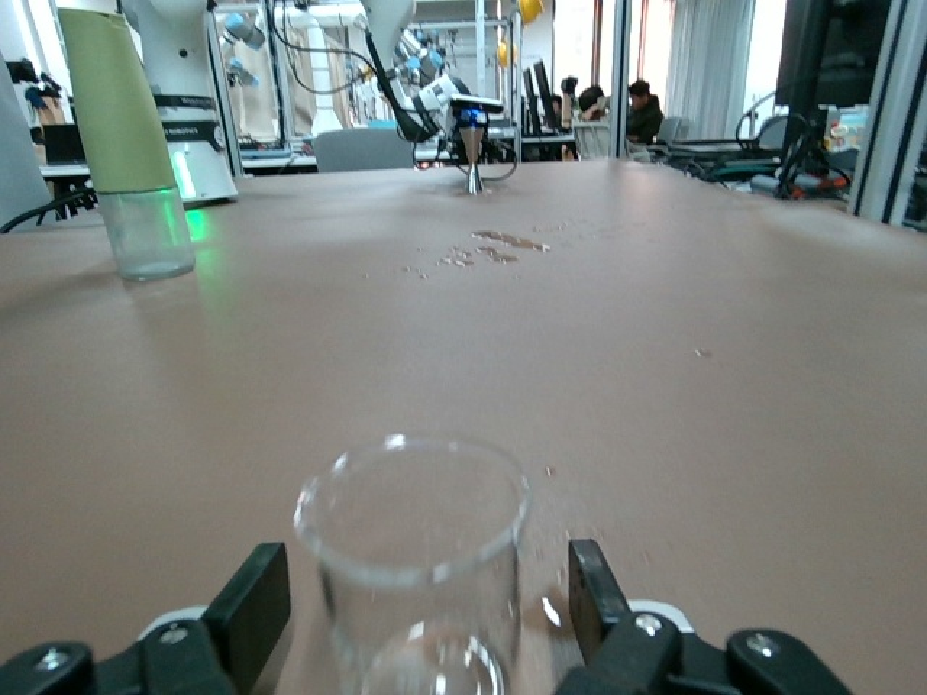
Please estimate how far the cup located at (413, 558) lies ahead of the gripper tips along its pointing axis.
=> Close to 2.3 centimetres.
